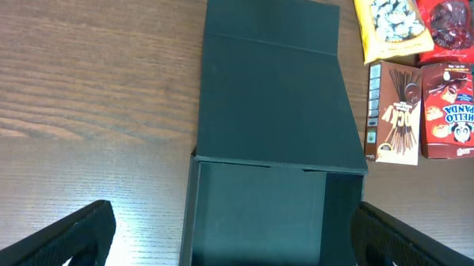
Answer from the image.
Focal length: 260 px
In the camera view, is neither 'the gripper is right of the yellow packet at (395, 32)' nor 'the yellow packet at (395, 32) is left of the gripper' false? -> no
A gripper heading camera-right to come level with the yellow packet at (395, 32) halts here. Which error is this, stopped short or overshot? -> stopped short
